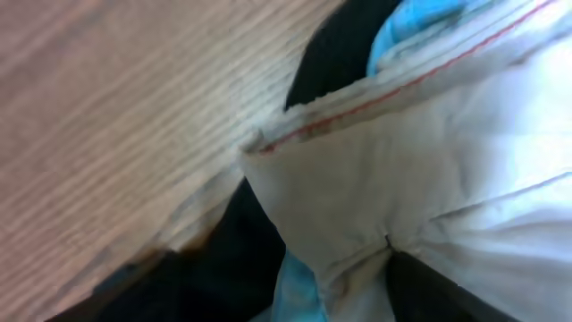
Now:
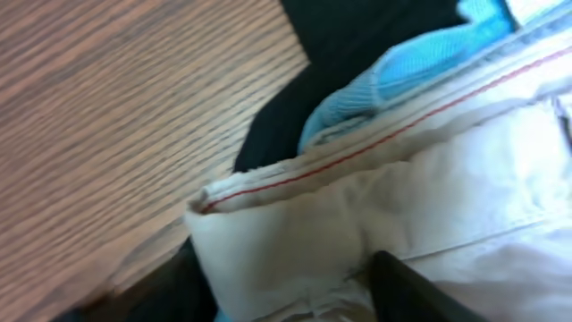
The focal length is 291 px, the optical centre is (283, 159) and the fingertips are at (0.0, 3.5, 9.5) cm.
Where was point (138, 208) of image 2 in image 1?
[181, 162]
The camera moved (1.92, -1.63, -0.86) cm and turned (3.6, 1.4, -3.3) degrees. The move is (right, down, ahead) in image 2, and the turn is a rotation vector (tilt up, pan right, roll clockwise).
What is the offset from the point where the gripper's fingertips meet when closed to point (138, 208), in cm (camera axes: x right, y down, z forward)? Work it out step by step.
Match in image 1: (181, 162)
Lens distortion: small
Corrected for the turn = (181, 162) rotated by (-3.6, -1.4, 3.3) degrees = (172, 174)
Shift in x = 172 - 138 = 34 px
Pixels from centre = 172 - 283 = -111 px
Depth = (focal length * move right - pixels from centre * move ahead) / shift = (291 * 1.92 - (-111) * (-0.86)) / 34 = (558.72 - 95.46) / 34 = 463.26 / 34 = 13.6 cm
Right of the camera = (x - centre x) * depth / focal length = (138 - 283) * 13.6 / 291 = -6.8 cm
Down from the camera = (y - centre y) * depth / focal length = (208 - 159) * 13.6 / 291 = 2.3 cm
Offset = (right, down, depth) - fingertips = (-6.8, 2.3, 13.6) - (0.0, 3.5, 9.5) = (-6.8, -1.2, 4.1) cm
Is that point where the fingertips would close? no
